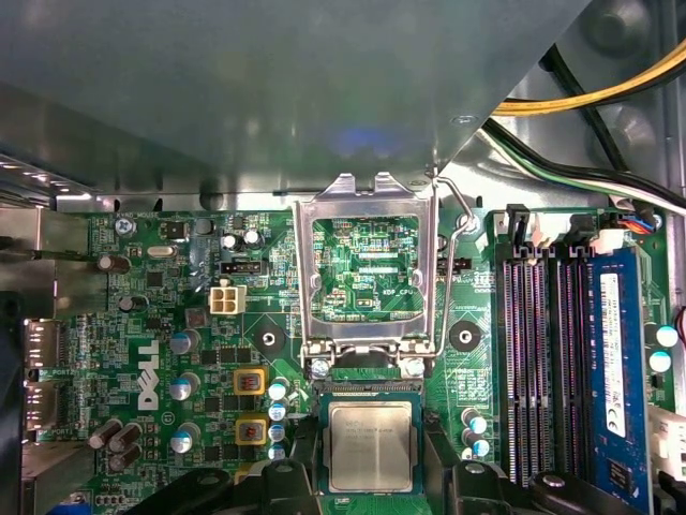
<question>Tell me the distance between the camera and the blue memory stick at column 611, row 366. I need it in centimeters. A rough figure will do. Number only.</question>
<answer>14</answer>
<question>How far is the green motherboard at column 162, row 343 from the cpu at column 370, row 444 in centimeters? A rough figure will do. Number only.</question>
<answer>9</answer>
<question>Estimate, in the real 3D scene, the distance from the blue memory stick at column 611, row 366 to the point at column 368, row 69. I need it in centimeters. A rough figure will do. Number only.</question>
<answer>13</answer>
<question>Identify the one closer to the camera: the point at column 450, row 479 or the point at column 263, row 250.</question>
<answer>point at column 450, row 479</answer>
<question>In the actual world, the point at column 628, row 353 is how far from the point at column 263, row 250 in centimeters? A rough figure will do. Number only.</question>
<answer>13</answer>
<question>Need depth of the cpu at column 370, row 444 from the camera. I need it in centimeters. A rough figure will do. Number only.</question>
<answer>15</answer>
<question>what depth is the green motherboard at column 162, row 343 at
I need it in centimeters. A rough figure will do. Number only.</question>
<answer>16</answer>
<question>Which is farther away in this picture, the point at column 628, row 353 or the point at column 368, row 69?</question>
<answer>point at column 628, row 353</answer>
